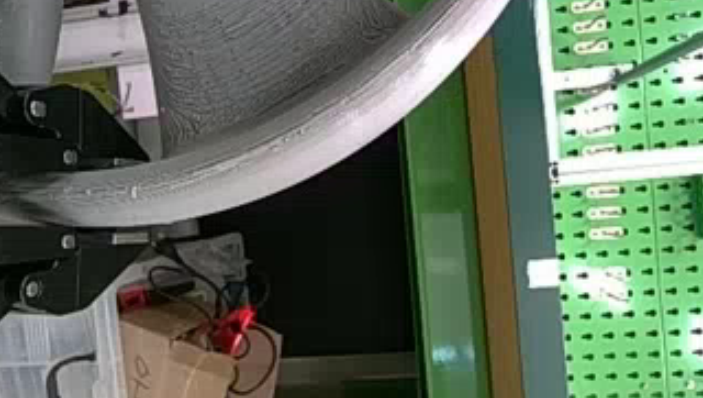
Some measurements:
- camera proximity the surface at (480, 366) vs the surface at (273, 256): surface at (480, 366)
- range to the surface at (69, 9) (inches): 34.9
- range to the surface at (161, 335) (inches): 27.0
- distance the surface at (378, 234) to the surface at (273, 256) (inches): 11.6
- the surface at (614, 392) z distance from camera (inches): 45.9
